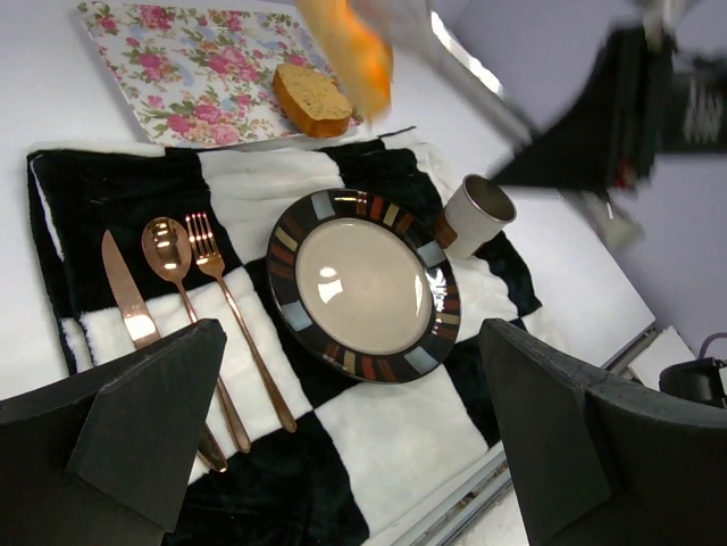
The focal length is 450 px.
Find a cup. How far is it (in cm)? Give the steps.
Location: (481, 209)
Edge pixels: (453, 197), (489, 239)
Size in pixels = sqrt((489 - 453)^2 + (239 - 197)^2) = 55 px
Physical size ≈ 6.6 cm
Distance from the camera = focal length * physical size / size in pixels = 450 * 6.6 / 55 = 54.0 cm
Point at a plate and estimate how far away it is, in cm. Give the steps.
Location: (365, 284)
Edge pixels: (287, 209), (440, 362)
Size in pixels = sqrt((440 - 287)^2 + (362 - 209)^2) = 216 px
Physical size ≈ 21.8 cm
Distance from the camera = focal length * physical size / size in pixels = 450 * 21.8 / 216 = 45.4 cm
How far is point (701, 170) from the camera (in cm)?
67.9
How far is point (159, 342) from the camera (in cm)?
11.7
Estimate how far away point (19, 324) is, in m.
0.315
